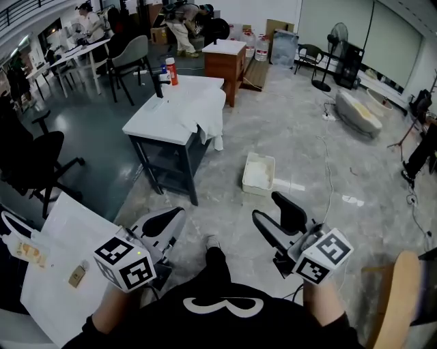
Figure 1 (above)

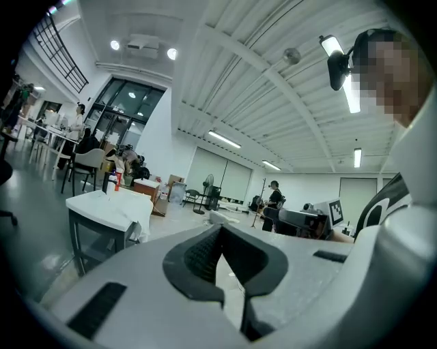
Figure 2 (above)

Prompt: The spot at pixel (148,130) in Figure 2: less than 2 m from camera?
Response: No.

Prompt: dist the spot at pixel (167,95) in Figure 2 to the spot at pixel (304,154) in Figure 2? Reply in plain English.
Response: Straight line: 6.44 m.

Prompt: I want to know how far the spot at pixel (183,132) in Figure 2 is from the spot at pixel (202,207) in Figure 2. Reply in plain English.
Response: Best guess: 3.47 m.

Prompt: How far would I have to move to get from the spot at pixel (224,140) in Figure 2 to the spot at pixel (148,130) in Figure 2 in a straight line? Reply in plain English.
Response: My estimate is 3.31 m.

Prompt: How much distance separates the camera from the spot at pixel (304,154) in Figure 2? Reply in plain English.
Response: That's 3.09 m.

